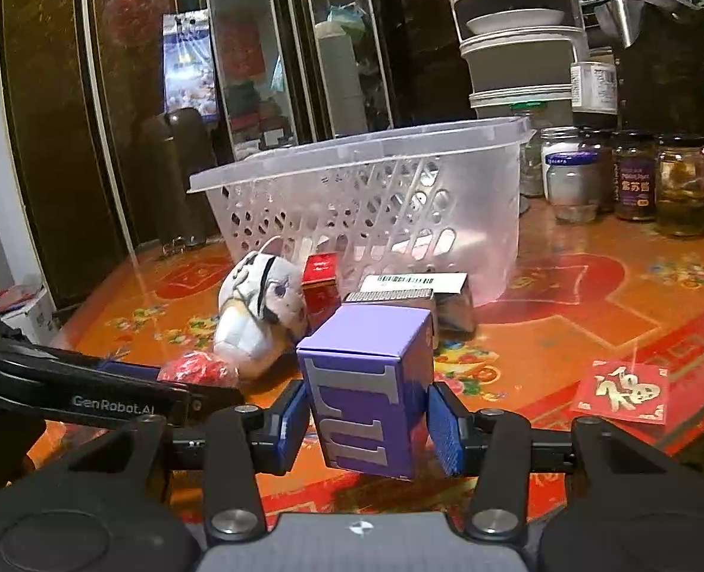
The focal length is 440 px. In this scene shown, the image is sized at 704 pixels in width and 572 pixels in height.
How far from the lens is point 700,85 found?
1.428 feet

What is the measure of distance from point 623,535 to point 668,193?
1.464 feet

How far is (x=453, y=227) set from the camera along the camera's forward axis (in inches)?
11.46

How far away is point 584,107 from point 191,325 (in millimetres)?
528

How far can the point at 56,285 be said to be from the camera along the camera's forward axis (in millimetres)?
1195

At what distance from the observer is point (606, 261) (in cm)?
35.4

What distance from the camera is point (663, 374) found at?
19.8 centimetres

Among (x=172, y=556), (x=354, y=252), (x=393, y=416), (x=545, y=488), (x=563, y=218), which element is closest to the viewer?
(x=172, y=556)

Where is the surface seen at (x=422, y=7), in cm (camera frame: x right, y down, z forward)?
(23.1, -95.1, 128.5)

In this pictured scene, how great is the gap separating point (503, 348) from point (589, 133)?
357mm

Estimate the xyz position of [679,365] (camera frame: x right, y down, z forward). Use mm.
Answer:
(186, 45, 200)

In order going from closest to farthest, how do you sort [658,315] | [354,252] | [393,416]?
[393,416] → [658,315] → [354,252]

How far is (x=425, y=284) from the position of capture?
11.29 inches

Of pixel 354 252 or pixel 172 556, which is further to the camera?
pixel 354 252

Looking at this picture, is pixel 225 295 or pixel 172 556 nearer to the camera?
pixel 172 556

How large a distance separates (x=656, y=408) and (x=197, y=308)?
413 millimetres

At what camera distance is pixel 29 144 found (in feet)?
3.413

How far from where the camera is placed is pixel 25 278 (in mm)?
1423

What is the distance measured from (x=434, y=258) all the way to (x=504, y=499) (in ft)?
0.832

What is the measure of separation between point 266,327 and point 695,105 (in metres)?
0.623

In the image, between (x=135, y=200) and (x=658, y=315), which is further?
(x=135, y=200)

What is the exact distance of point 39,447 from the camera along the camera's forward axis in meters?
0.234

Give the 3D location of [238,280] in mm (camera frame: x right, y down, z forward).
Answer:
(-72, -3, 274)
